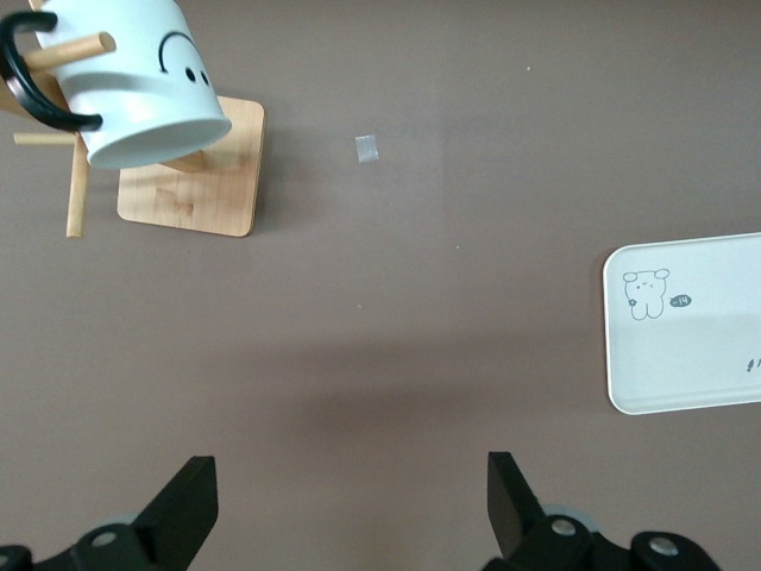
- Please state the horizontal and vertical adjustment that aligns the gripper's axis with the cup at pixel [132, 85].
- left: 13.6 cm and up: 17.2 cm
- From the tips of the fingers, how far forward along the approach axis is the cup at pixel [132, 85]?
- 11.7 cm
